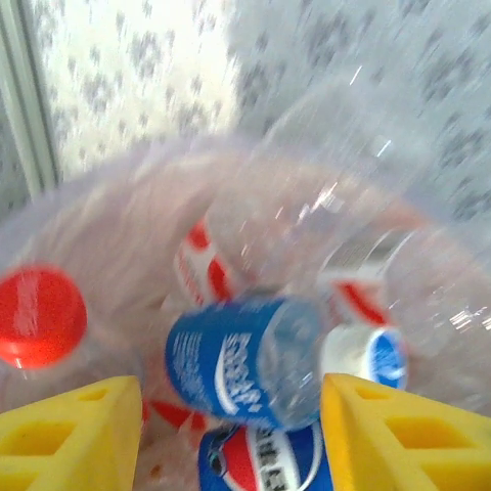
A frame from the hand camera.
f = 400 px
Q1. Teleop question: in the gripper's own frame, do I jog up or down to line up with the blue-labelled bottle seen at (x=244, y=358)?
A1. down

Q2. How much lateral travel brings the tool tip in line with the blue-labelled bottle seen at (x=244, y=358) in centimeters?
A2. 0.7 right

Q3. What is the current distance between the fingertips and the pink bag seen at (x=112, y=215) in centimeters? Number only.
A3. 14.7

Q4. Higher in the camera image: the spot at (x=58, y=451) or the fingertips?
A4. the fingertips

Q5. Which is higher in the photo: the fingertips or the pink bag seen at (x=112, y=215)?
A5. the pink bag seen at (x=112, y=215)

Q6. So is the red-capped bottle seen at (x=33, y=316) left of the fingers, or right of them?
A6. left

